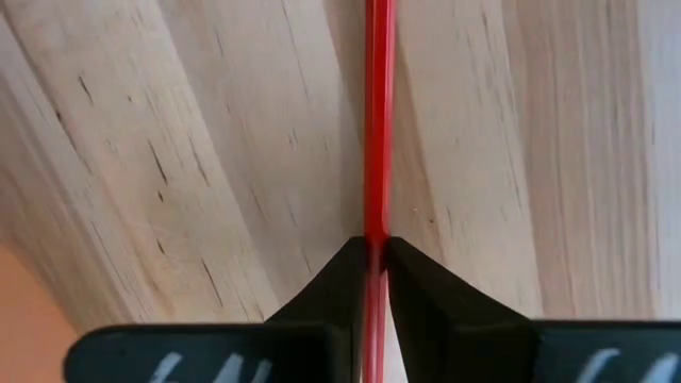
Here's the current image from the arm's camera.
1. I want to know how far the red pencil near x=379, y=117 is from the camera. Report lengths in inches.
About 3.8 inches.
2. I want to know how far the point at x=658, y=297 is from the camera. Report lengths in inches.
About 4.3 inches.
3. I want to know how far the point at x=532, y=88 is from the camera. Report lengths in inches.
About 3.7 inches.
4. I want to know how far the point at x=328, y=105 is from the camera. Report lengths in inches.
About 3.9 inches.
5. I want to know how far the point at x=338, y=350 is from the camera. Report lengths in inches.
About 1.4 inches.
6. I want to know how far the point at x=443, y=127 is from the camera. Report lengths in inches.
About 3.9 inches.
